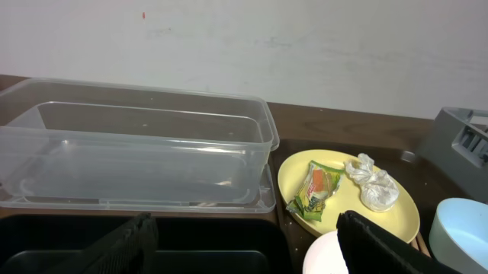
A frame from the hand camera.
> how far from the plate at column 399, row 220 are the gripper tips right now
12.1 in
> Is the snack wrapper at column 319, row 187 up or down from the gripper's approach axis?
down
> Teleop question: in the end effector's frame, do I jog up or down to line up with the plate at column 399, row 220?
down
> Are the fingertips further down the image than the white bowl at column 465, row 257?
no
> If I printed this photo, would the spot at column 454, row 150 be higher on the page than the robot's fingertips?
yes
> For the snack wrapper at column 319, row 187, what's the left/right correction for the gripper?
4.1 in to the right
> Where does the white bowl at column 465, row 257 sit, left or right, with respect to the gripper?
right
